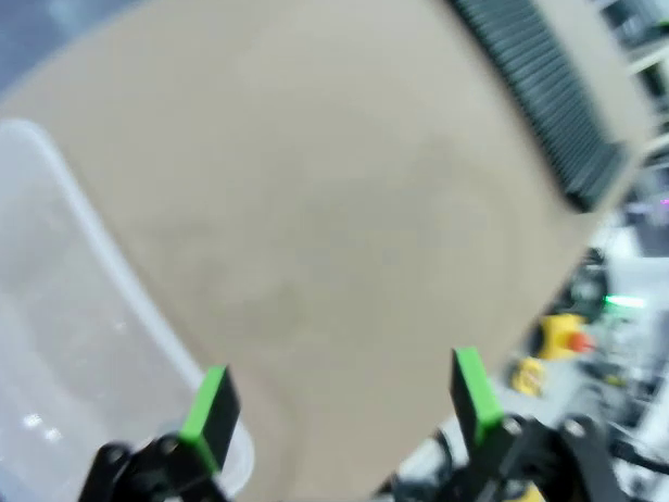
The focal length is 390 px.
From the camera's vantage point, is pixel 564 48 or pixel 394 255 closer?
pixel 394 255

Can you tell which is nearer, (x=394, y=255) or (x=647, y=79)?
(x=394, y=255)

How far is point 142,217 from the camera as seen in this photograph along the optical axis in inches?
13.25

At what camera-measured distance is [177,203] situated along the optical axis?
1.142 ft

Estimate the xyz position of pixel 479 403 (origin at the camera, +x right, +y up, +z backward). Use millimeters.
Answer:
(41, -43, -102)

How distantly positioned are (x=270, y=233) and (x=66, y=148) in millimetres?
224

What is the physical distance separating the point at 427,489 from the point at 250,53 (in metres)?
0.67

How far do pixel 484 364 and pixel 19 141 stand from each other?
588 millimetres

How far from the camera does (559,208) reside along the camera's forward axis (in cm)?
51.1

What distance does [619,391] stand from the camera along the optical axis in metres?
0.77

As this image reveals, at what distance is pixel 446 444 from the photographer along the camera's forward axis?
0.59 metres

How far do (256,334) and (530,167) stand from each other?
417 millimetres

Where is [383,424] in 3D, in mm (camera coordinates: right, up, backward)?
(56, -193, -409)

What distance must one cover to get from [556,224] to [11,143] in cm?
68.5

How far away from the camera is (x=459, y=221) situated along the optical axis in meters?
0.45

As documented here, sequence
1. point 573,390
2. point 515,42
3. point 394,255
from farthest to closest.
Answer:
point 573,390 > point 515,42 > point 394,255

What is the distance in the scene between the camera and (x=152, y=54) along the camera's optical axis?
13.43 inches

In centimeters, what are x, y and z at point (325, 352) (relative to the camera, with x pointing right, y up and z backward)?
(-0.9, -10.3, -39.0)

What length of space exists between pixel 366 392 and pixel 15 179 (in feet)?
1.40

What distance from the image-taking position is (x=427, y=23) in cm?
44.7

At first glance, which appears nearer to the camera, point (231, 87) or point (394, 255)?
point (231, 87)

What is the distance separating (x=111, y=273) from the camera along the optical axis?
324 mm

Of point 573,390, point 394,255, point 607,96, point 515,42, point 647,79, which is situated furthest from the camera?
point 647,79
